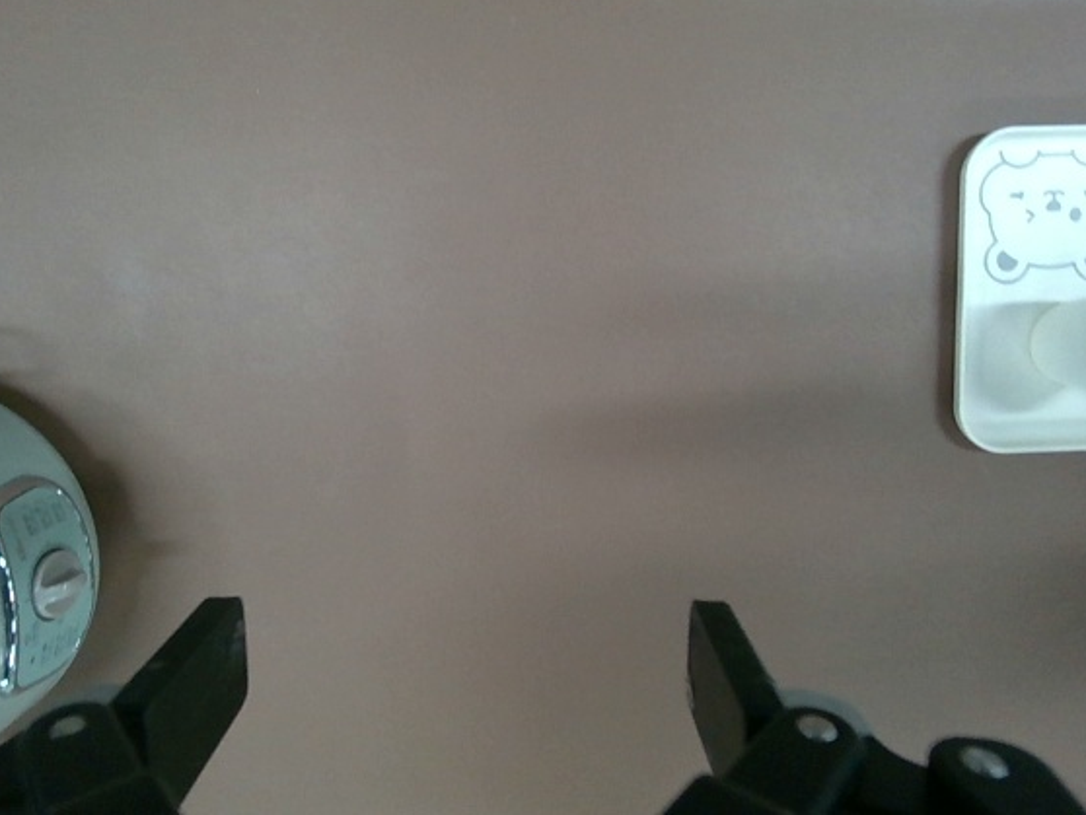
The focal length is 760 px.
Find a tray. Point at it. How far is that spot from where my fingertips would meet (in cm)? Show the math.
Where the fingertips would meet: at (466, 641), depth ≈ 16.4 cm
Tray: at (1014, 417), depth ≈ 52.5 cm
Ahead = object depth − fingertip depth = 52.5 − 16.4 = 36.1 cm
Right of the fingertips ≈ 36.2 cm
Down from the fingertips ≈ -2.0 cm
Distance = √(ahead² + right² + down²) = √(36.1² + 36.2² + (-2.0)²) = 51.2 cm
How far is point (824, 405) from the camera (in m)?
0.526
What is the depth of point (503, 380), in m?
0.521
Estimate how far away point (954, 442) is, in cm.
53.0
